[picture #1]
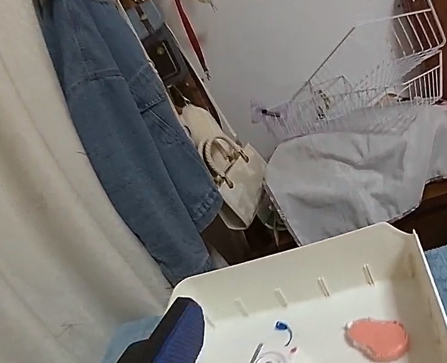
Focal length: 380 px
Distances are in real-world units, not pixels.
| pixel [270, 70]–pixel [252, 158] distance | 13.6 inches |
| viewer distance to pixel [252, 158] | 40.2 inches |
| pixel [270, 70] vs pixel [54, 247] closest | Pixel [54, 247] |
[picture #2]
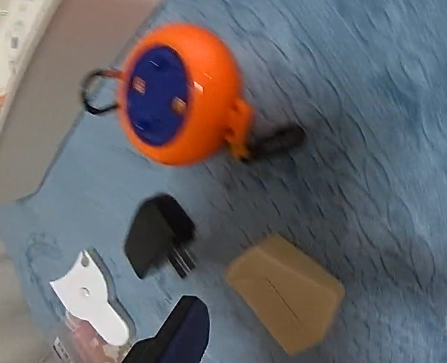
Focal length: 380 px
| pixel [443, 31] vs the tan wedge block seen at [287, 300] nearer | Pixel [443, 31] |
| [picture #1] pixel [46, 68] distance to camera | 25.5 inches |
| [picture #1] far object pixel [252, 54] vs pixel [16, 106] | Pixel [252, 54] |
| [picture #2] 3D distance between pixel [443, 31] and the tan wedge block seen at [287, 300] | 5.6 inches |
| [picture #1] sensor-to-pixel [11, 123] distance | 20.4 inches |
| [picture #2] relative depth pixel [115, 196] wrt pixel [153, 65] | 3.4 inches |
